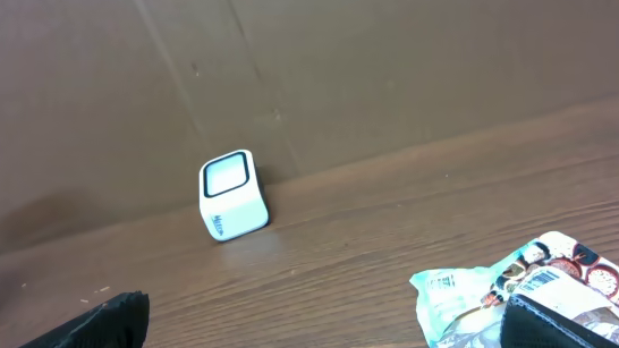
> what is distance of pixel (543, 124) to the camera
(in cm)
~52.0 cm
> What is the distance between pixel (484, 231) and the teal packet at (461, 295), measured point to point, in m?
~0.120 m
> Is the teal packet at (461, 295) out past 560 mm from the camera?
no
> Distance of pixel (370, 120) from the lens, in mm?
~604 mm
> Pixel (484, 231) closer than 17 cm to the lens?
no
